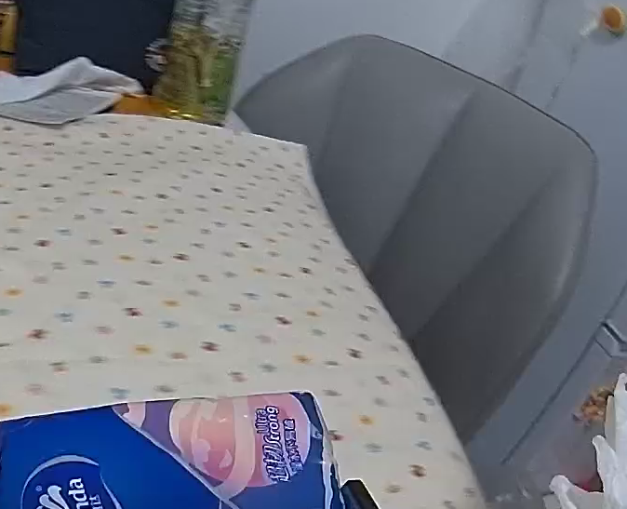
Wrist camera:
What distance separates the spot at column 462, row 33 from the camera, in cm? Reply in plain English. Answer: Relative to the camera, the spot at column 462, row 33 sits at a depth of 114.7 cm.
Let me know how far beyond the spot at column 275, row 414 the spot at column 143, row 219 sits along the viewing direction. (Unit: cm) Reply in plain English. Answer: Behind the spot at column 275, row 414, at a greater camera distance, sits the spot at column 143, row 219, by 28.3 cm.
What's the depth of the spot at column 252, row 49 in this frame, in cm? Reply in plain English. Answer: The estimated depth of the spot at column 252, row 49 from the camera is 103.1 cm.
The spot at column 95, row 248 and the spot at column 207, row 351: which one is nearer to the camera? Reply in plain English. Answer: Weighing the spot at column 95, row 248 against the spot at column 207, row 351 for camera distance, the nearer is the spot at column 207, row 351.
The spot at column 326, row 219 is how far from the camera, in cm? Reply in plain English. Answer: The camera sees the spot at column 326, row 219 at a depth of 51.8 cm.
